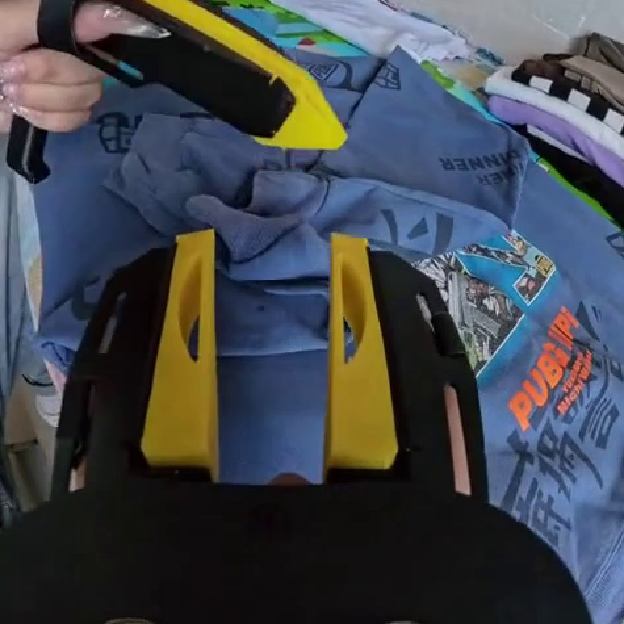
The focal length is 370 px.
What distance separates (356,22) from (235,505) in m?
0.69

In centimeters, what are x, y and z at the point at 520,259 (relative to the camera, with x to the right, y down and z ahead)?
(18.5, -3.9, 29.9)

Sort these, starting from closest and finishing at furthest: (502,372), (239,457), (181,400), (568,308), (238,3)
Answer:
(181,400)
(239,457)
(502,372)
(568,308)
(238,3)

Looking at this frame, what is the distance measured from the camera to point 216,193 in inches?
9.83

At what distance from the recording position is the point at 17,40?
8.2cm

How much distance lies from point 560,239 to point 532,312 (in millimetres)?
109

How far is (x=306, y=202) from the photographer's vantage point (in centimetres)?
24.1

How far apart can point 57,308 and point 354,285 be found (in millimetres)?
185

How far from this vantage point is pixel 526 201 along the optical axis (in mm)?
336

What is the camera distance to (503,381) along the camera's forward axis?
22.6cm

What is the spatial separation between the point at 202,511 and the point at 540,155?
1.888ft

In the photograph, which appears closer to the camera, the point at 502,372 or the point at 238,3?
the point at 502,372

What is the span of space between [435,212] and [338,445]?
0.764 ft

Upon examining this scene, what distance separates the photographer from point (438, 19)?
0.66m

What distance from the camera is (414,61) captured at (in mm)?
401

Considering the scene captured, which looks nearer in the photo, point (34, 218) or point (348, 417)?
point (348, 417)

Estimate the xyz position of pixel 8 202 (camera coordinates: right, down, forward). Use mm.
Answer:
(-338, -107, 311)

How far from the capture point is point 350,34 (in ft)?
1.59

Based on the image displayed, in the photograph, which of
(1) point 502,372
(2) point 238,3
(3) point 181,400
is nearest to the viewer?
(3) point 181,400

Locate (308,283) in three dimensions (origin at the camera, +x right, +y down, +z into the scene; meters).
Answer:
(-0.002, -0.017, 0.221)

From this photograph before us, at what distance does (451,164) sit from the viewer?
0.34 m

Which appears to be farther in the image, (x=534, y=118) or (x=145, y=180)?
(x=534, y=118)

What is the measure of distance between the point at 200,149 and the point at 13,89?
0.16m
